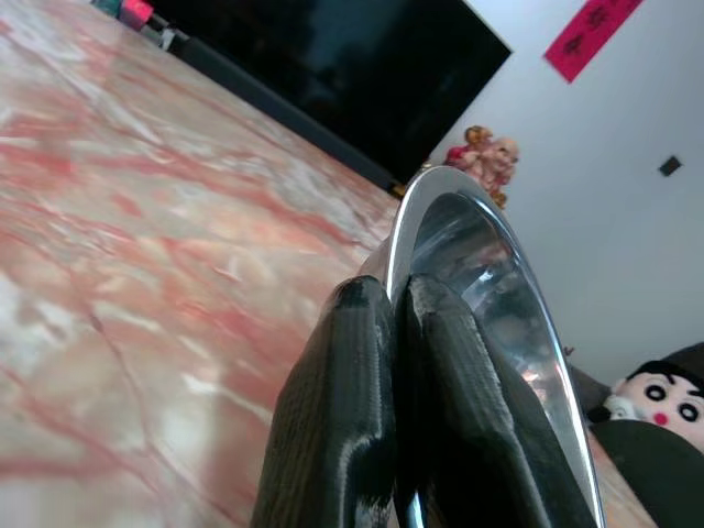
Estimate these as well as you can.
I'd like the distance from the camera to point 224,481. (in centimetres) 19.7 cm
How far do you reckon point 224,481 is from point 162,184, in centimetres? 25.1 cm
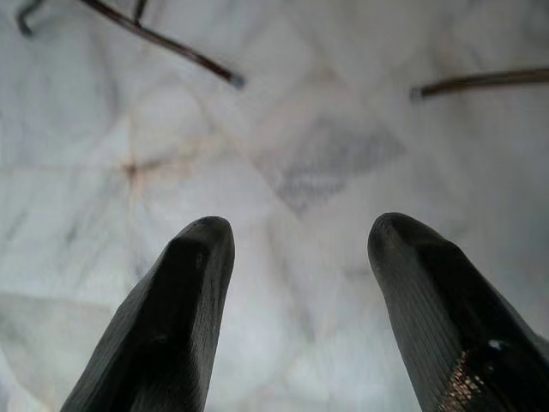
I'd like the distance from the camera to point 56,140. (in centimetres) 90.0 cm
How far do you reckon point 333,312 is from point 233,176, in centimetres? 36.5 cm
